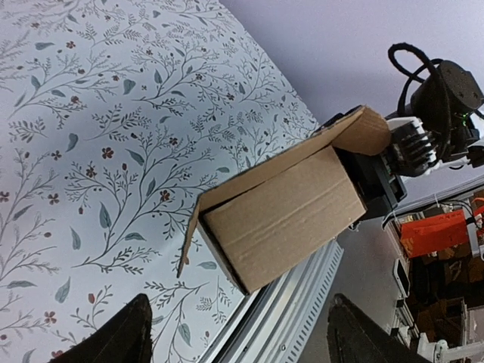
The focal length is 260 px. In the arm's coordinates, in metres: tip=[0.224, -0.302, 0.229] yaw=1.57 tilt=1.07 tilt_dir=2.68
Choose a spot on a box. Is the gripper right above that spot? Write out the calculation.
Box: at (273, 215)
Going straight down, the gripper lands at: (115, 294)
Gap right in the picture ≈ 0.046 m
Gap up in the picture ≈ 0.057 m
Picture right, in the arm's axes = (cos(yaw), sin(yaw)) = (cos(1.57), sin(1.57)) = (0.001, 1.000)
Picture up, in the arm's axes = (-sin(yaw), cos(yaw)) = (-1.000, 0.001)
Move = gap right * picture right + gap up * picture up = 0.046 * (0.001, 1.000) + 0.057 * (-1.000, 0.001) = (-0.057, 0.046) m
Goal = tip + move = (0.224, -0.302) + (-0.057, 0.046) = (0.167, -0.256) m
Length of the move = sqrt((-0.057)^2 + 0.046^2) = 0.073 m
Lined up (within 0.02 m)? 0.073 >= 0.02, so no
